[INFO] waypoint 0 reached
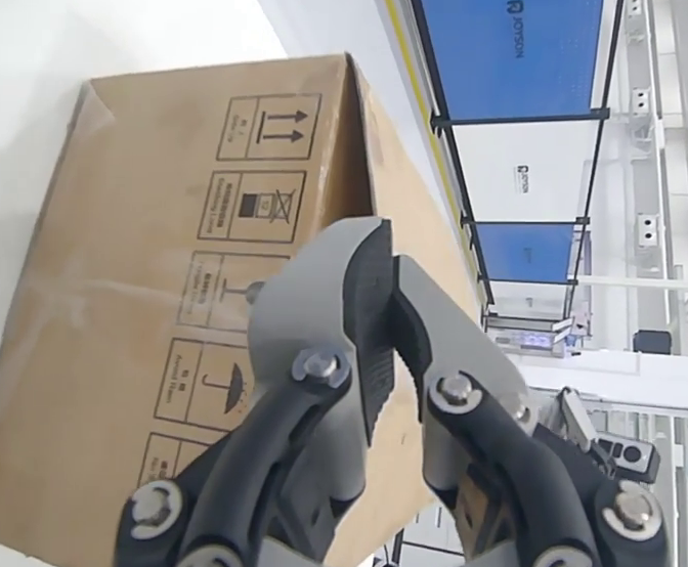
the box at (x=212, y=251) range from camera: 0.22 m.
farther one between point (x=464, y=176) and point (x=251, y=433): Point (x=464, y=176).
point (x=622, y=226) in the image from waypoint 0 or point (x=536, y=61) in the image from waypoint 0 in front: Point (x=536, y=61) in the image from waypoint 0.
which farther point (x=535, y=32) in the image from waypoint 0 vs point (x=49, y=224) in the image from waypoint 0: Point (x=535, y=32) in the image from waypoint 0.
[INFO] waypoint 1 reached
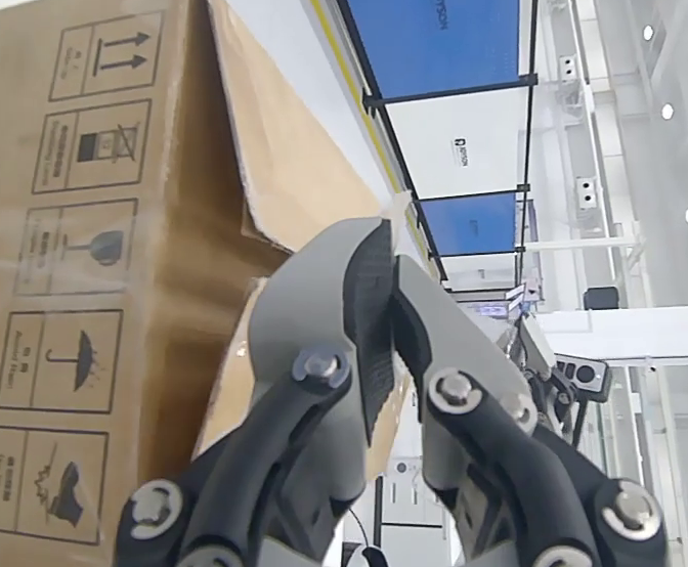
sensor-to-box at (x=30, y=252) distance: 0.18 m.
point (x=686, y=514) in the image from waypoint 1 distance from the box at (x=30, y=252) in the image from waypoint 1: 6.72 m.
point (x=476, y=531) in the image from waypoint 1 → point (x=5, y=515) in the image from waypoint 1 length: 0.16 m.
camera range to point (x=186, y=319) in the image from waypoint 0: 0.21 m.
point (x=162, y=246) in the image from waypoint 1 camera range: 0.17 m.
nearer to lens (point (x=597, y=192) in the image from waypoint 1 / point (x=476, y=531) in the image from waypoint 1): Point (x=476, y=531) in the image from waypoint 1.
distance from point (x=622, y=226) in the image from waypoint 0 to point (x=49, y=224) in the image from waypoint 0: 6.42 m.
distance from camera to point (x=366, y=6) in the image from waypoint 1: 2.60 m.
